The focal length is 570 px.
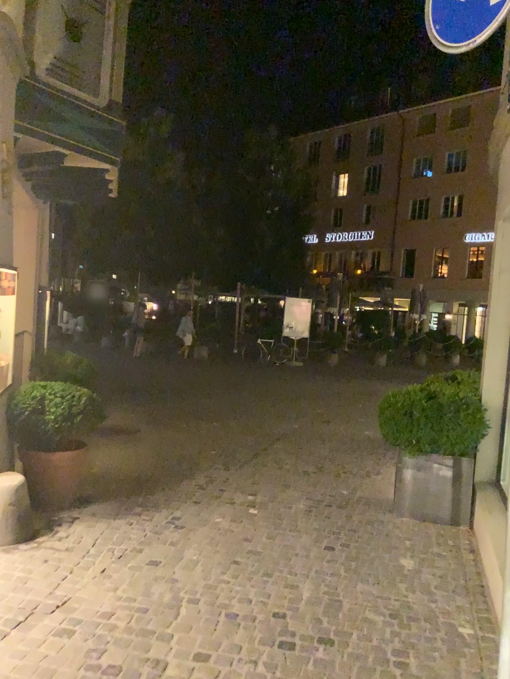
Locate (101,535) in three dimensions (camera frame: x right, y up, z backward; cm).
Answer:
(-109, -145, -403)

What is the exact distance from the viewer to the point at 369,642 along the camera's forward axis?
286 cm

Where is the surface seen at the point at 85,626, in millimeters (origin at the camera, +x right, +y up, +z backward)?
(-850, -1480, -2852)

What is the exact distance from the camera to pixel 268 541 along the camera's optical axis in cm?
407

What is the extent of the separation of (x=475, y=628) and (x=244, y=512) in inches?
80.3

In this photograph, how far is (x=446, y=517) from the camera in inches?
185

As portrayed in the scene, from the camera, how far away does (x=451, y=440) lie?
4555mm

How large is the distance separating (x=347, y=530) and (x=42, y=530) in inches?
89.1

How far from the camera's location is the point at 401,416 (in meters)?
4.92

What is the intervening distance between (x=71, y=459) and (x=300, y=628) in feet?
7.85

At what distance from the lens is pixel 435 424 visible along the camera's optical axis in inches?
184

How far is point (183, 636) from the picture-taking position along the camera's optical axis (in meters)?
2.81

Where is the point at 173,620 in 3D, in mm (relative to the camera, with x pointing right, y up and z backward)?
(-423, -1502, -2947)

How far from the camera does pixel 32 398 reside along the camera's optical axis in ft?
14.5

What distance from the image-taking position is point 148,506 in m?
4.66
